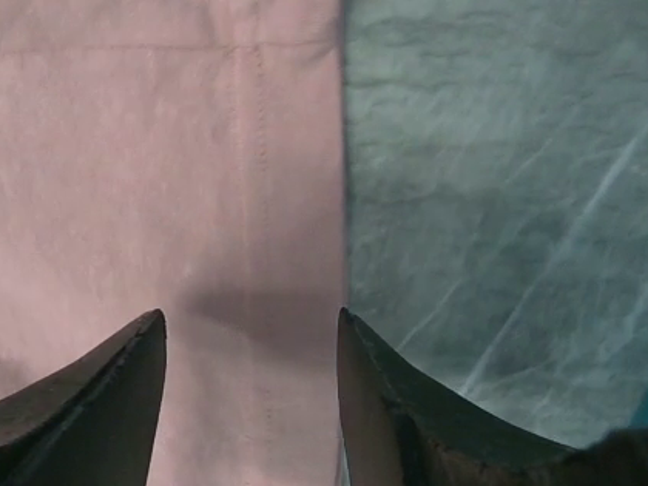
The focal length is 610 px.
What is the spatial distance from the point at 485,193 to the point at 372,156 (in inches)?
1.17

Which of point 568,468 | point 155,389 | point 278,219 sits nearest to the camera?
point 568,468

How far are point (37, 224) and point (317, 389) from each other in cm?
8.9

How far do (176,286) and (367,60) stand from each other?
0.076 m

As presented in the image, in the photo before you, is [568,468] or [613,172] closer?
[568,468]

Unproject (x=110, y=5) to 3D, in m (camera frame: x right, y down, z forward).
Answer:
(-0.050, -0.056, 0.139)

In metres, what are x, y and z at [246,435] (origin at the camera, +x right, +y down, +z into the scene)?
(-0.023, 0.057, 0.177)

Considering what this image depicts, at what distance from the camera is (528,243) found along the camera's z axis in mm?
159

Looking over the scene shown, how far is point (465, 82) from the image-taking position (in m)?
0.146

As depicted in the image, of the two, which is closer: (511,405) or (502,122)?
(502,122)

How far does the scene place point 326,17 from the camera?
13.9 cm

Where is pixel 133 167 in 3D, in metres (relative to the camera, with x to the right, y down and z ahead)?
(-0.049, -0.019, 0.151)

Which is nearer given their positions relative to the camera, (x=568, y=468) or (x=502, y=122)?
(x=568, y=468)

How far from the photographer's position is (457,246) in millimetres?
159

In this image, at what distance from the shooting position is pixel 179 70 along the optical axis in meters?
0.143

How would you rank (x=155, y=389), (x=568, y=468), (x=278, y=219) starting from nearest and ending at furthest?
(x=568, y=468)
(x=155, y=389)
(x=278, y=219)

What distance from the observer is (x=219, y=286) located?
16.1 cm

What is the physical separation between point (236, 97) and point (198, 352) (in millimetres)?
71

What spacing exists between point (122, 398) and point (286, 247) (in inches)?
2.55

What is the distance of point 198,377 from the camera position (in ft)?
0.559

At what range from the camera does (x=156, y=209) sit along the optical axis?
0.154 meters

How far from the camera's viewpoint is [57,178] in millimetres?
152

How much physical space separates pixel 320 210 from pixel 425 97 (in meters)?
0.037
